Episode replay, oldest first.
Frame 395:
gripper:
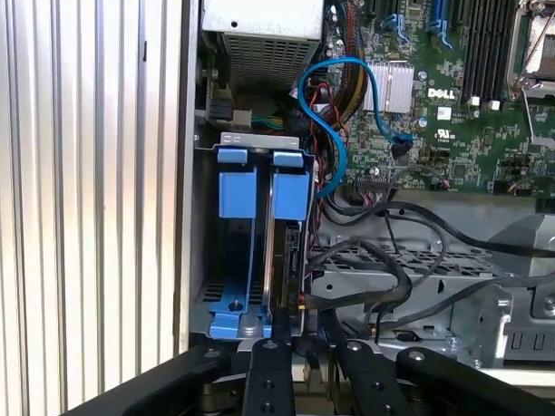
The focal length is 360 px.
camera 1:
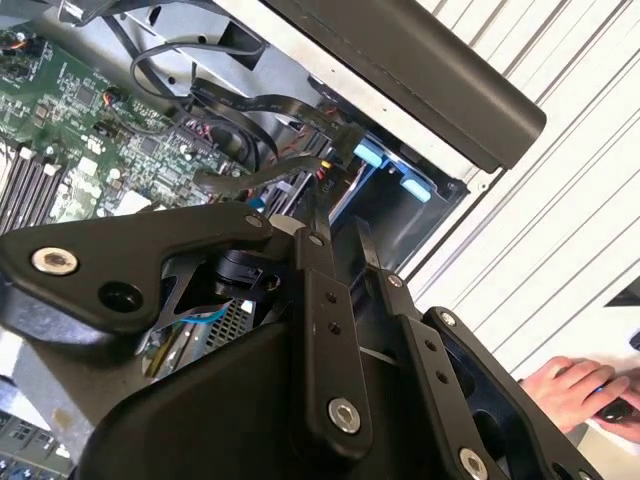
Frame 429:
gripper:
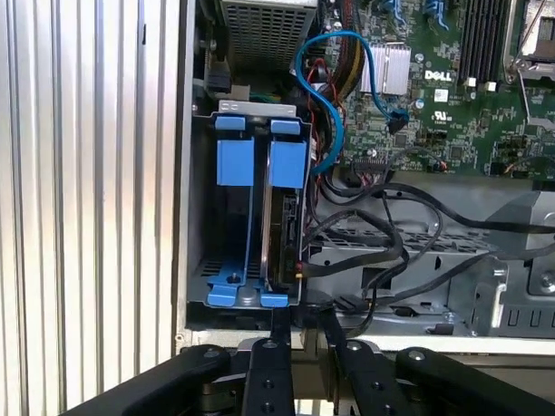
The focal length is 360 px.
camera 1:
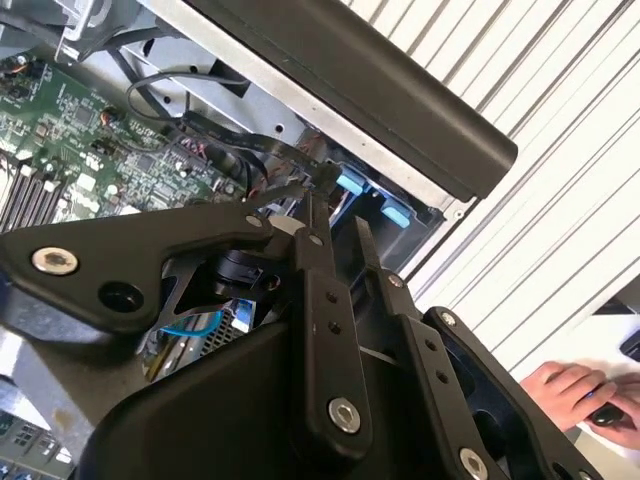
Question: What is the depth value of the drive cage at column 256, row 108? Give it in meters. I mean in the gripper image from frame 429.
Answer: The depth at the drive cage at column 256, row 108 is 0.21 metres.

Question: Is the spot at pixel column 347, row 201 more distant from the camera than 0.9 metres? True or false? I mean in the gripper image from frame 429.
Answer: False.

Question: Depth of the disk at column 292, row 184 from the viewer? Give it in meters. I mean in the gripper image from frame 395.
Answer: Relative to the camera, the disk at column 292, row 184 sits at a depth of 0.21 metres.

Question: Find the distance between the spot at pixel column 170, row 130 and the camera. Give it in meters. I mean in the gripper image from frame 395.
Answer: Relative to the camera, the spot at pixel column 170, row 130 sits at a depth of 0.34 metres.

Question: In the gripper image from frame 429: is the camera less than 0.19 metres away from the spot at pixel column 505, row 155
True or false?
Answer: False.

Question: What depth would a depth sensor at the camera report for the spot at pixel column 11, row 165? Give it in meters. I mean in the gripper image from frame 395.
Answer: The distance from the camera to the spot at pixel column 11, row 165 is 0.33 metres.

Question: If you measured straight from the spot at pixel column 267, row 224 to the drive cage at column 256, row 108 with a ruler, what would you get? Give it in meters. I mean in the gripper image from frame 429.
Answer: The segment joining the spot at pixel column 267, row 224 and the drive cage at column 256, row 108 has a length of 0.07 metres.

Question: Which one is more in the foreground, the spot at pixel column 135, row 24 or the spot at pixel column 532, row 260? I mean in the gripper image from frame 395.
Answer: Of the spot at pixel column 135, row 24 and the spot at pixel column 532, row 260, the camera is closer to the spot at pixel column 532, row 260.

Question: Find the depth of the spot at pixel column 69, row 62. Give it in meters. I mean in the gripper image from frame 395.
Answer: The z-distance from the camera to the spot at pixel column 69, row 62 is 0.33 metres.

